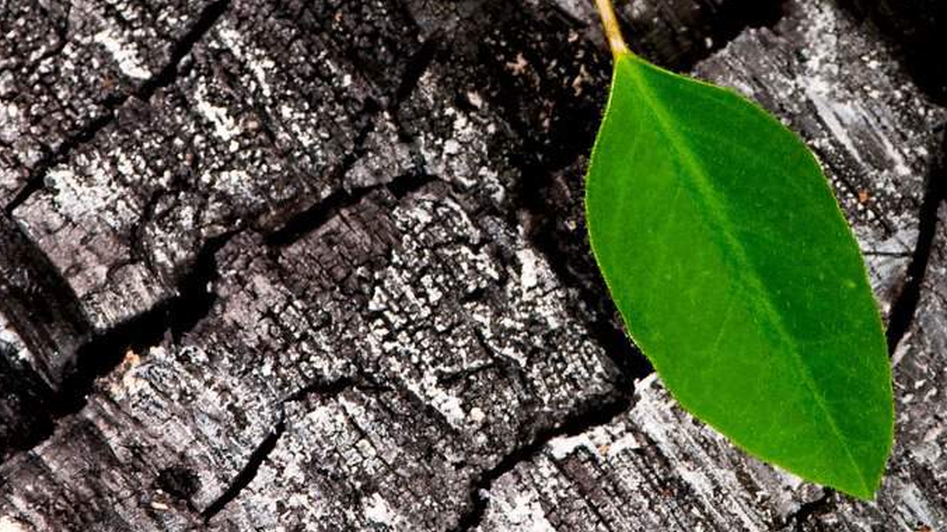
[request] what length is the midrib of leaf seen at column 743, row 262
[A] 3 centimetres
[B] 4 centimetres
[reply] B
[request] Determine whether the green leaf seen at column 738, row 276 is narrower than 5 centimetres.
[A] No
[B] Yes
[reply] B
[request] the depth at the green leaf seen at column 738, row 276?
[A] 31 centimetres
[B] 17 centimetres
[reply] B
